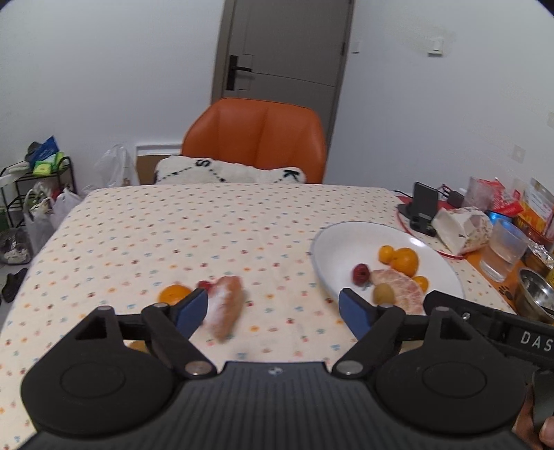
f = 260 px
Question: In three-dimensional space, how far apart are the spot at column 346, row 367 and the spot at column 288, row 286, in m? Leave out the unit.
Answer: 0.24

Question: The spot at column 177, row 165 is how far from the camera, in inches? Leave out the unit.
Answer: 30

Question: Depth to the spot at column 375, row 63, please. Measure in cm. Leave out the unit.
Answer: 124

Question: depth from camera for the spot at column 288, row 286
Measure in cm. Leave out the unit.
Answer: 29

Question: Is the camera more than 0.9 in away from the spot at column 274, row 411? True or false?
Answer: True.

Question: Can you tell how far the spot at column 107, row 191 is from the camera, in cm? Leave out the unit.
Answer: 44

